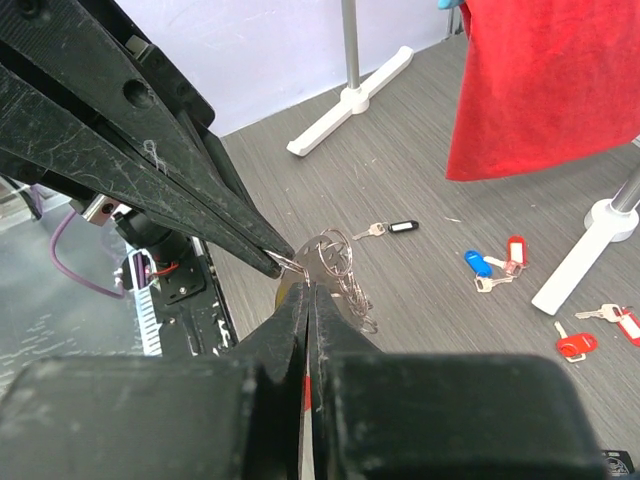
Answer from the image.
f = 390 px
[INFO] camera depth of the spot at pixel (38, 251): 29.2 inches
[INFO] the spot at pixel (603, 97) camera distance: 16.6 inches
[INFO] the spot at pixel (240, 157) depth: 31.0 inches
